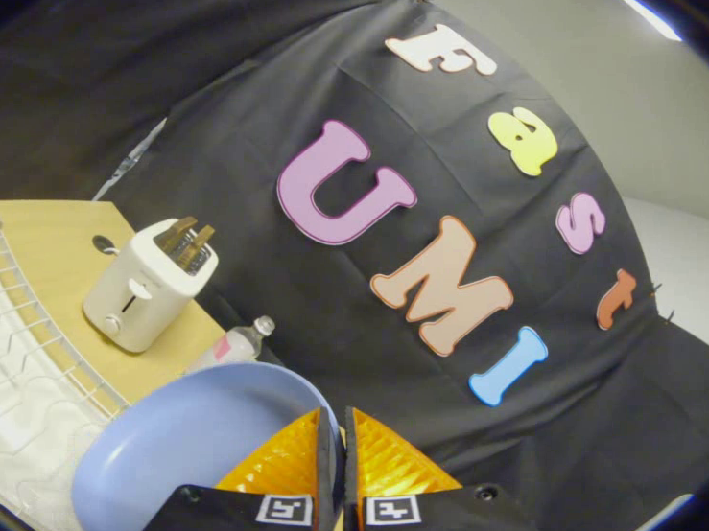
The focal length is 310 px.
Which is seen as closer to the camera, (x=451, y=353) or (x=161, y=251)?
(x=161, y=251)

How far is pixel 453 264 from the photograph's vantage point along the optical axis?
77.3 centimetres

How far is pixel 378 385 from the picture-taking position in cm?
77.6

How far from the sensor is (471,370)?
802mm

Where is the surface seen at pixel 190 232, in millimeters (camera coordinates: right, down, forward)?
(-249, -62, 433)

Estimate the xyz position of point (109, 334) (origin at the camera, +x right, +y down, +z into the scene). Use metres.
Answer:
(-0.341, 0.104, 0.330)

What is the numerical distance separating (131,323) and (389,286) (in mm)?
571

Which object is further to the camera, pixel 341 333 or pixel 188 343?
pixel 341 333

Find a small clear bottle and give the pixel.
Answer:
[235, 344]

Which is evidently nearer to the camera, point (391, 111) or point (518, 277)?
point (391, 111)

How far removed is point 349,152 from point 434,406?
0.819 metres

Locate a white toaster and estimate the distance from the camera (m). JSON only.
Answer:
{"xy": [148, 285], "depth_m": 0.326}

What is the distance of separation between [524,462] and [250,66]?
5.350ft

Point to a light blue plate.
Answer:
[182, 448]

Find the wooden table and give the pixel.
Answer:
(58, 246)

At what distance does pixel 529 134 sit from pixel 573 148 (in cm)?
20.3

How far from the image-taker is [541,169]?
78.8cm

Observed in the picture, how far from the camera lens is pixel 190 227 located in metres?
0.430

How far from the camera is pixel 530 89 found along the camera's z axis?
768mm

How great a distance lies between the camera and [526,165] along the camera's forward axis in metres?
0.787

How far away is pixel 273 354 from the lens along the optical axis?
29.32 inches
